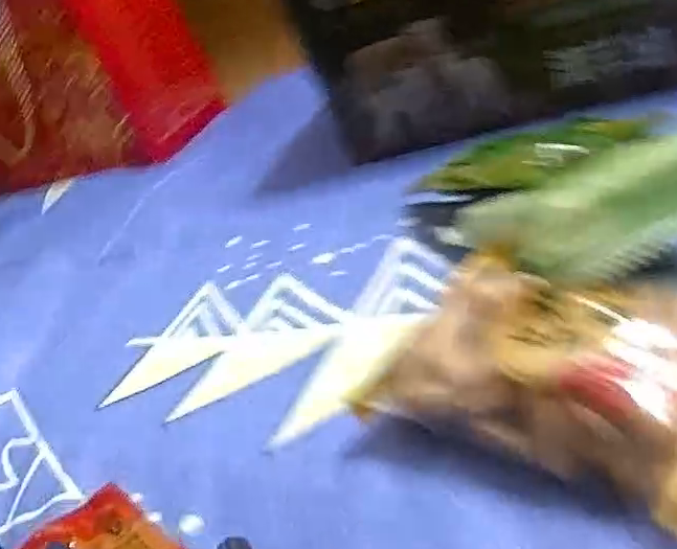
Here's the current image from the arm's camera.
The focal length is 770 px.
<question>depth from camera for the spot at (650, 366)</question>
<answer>About 13.4 cm</answer>
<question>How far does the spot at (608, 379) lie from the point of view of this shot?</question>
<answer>About 13.6 cm</answer>
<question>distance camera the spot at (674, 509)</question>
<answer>About 11.9 cm</answer>
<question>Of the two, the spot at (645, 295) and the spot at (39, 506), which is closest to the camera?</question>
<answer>The spot at (645, 295)</answer>
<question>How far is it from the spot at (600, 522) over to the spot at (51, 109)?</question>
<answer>About 48.0 cm</answer>
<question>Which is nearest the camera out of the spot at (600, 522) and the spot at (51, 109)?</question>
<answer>The spot at (600, 522)</answer>
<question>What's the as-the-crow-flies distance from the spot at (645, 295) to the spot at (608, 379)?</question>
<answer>About 2.7 cm</answer>
